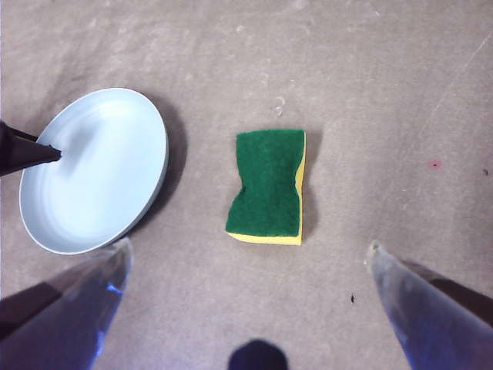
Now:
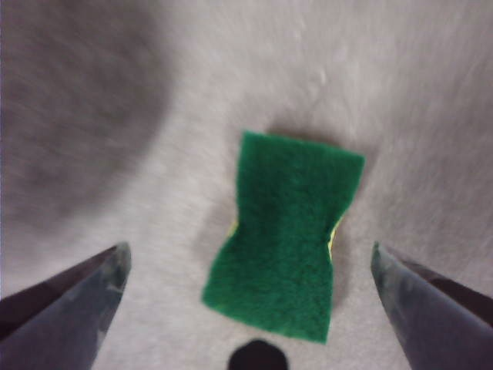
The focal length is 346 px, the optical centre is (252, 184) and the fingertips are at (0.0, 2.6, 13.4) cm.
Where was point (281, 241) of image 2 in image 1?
[264, 185]
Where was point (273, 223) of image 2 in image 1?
[258, 176]
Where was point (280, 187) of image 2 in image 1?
[258, 156]
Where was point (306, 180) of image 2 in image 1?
[272, 149]
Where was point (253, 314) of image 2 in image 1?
[254, 226]
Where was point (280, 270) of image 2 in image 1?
[266, 200]
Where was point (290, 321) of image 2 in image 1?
[275, 226]
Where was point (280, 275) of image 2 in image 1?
[266, 203]
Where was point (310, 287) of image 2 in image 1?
[284, 206]
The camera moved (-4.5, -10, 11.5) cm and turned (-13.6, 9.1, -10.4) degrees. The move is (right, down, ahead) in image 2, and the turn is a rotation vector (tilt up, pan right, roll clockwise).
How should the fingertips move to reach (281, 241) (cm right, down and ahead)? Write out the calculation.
Same point in image 1: (264, 185)
Lens distortion: small
With the camera's turn undone = (264, 185) rotated by (13.6, -9.1, 10.4) degrees = (216, 98)
Shift in y = 98 - 241 = -143 px
Pixels from centre = 98 - 184 = -86 px
Depth = (focal length * move down - pixels from centre * move ahead) / shift = (346 * (-10) - (-86) * 11.5) / (-143) = (-3460 - (-989)) / (-143) = -2471 / (-143) = 17.3 cm
Right of the camera = (x - centre x) * depth / focal length = (281 - 252) * 17.3 / 346 = 1.5 cm
Down from the camera = (y - centre y) * depth / focal length = (241 - 184) * 17.3 / 346 = 2.9 cm
From the fingertips = (right, down, depth) - fingertips = (1.5, 2.9, 17.3) - (0.0, 2.6, 13.4) = (1.5, 0.3, 3.9) cm
Would closing now pinch that exact spot? no
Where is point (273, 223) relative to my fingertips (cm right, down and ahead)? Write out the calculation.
Same point in image 1: (258, 176)
Lens distortion: small
With the camera's turn undone = (258, 176) rotated by (13.6, -9.1, 10.4) degrees = (211, 88)
Shift in y = 88 - 223 = -135 px
Pixels from centre = 88 - 184 = -96 px
Depth = (focal length * move down - pixels from centre * move ahead) / shift = (346 * (-10) - (-96) * 11.5) / (-135) = (-3460 - (-1104)) / (-135) = -2356 / (-135) = 17.5 cm
Right of the camera = (x - centre x) * depth / focal length = (273 - 252) * 17.5 / 346 = 1.1 cm
Down from the camera = (y - centre y) * depth / focal length = (223 - 184) * 17.5 / 346 = 2.0 cm
From the fingertips = (right, down, depth) - fingertips = (1.1, 2.0, 17.5) - (0.0, 2.6, 13.4) = (1.1, -0.6, 4.1) cm
Would closing now pinch that exact spot? no
